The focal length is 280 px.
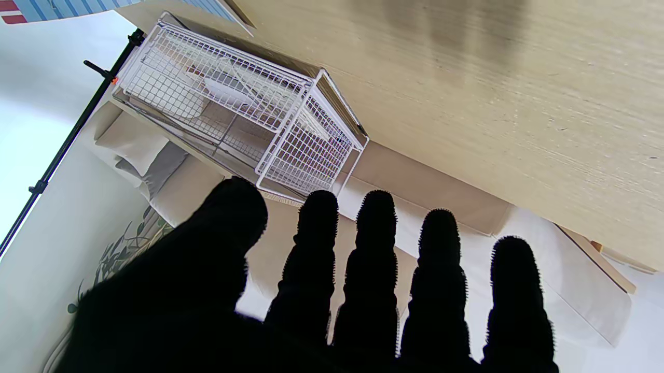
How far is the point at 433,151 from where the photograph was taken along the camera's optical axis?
383 mm

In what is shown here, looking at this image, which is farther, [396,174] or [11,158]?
[11,158]

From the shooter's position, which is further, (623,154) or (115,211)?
(115,211)

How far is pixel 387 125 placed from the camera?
38.5 cm

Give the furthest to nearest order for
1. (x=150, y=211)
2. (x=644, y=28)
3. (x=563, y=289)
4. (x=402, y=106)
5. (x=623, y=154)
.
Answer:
(x=150, y=211)
(x=563, y=289)
(x=402, y=106)
(x=623, y=154)
(x=644, y=28)

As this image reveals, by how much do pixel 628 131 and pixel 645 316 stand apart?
0.448 m

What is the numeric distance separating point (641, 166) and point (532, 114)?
80mm

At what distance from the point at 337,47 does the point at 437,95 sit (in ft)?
0.336

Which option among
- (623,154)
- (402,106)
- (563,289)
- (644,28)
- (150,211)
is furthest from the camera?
(150,211)

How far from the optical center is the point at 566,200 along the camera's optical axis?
305mm

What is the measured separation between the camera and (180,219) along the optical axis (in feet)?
2.176

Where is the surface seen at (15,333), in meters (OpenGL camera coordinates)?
(-0.828, -0.372, -0.704)

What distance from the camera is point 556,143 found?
0.728 ft

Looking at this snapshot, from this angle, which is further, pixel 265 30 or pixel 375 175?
pixel 375 175

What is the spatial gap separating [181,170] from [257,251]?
32.0cm

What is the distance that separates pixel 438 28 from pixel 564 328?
521 millimetres

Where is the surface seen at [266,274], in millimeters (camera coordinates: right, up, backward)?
(-147, -176, -569)

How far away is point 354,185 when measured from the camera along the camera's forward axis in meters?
0.590

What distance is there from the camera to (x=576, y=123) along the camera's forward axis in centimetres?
19.1

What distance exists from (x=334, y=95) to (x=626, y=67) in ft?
0.976

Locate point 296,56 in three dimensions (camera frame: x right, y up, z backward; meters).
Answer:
(-0.050, 0.155, -0.332)

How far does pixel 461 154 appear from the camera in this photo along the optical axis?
0.341 m

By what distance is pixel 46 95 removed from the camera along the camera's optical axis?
3.041 ft
